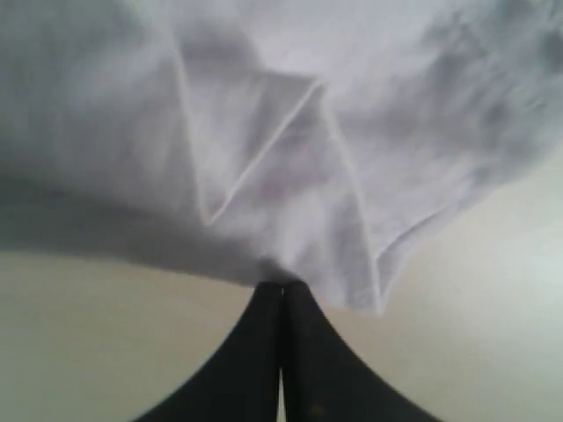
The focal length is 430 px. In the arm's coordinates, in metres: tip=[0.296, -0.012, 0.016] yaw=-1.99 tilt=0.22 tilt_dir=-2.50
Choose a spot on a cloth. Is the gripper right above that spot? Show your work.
Cloth: at (265, 133)
Where the gripper would land: (263, 253)
Gap right in the image ≈ -0.001 m
Gap up in the image ≈ 0.043 m
Image right, in the arm's axes = (cos(yaw), sin(yaw)) = (cos(-1.99), sin(-1.99)) = (-0.407, -0.913)
Image up, in the arm's axes = (-sin(yaw), cos(yaw)) = (0.913, -0.407)
Move = gap right * image right + gap up * image up = -0.001 * (-0.407, -0.913) + 0.043 * (0.913, -0.407) = (0.040, -0.017) m
Goal = tip + move = (0.296, -0.012) + (0.040, -0.017) = (0.336, -0.029) m
Distance to move = sqrt(0.040^2 + (-0.017)^2) = 0.043 m
Lined up (within 0.02 m)? 0.043 >= 0.02, so no
